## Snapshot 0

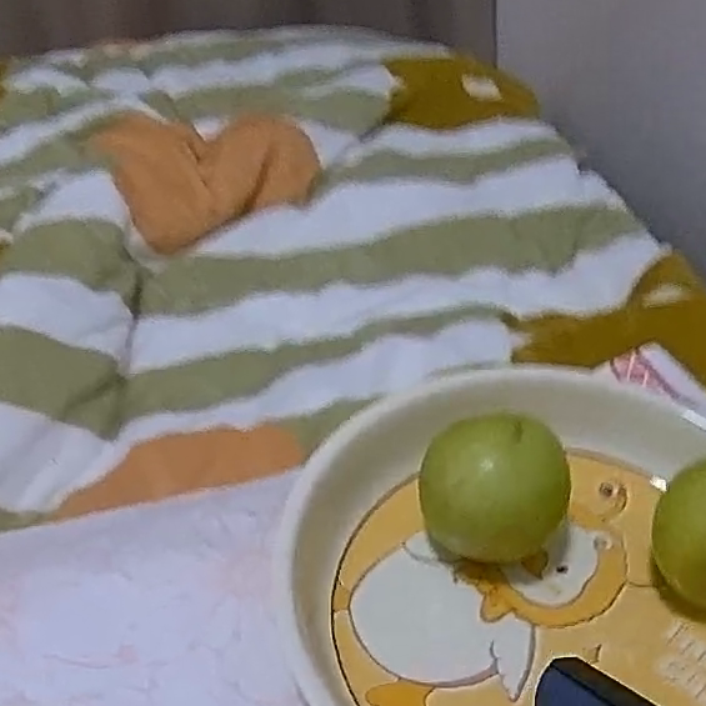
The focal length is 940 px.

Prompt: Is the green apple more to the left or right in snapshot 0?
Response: right

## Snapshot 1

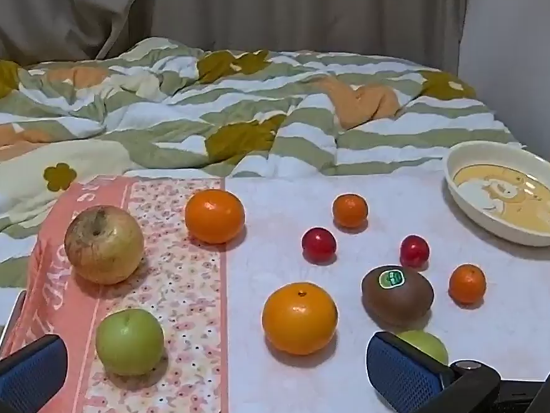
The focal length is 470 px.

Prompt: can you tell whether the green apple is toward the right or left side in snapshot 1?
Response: left

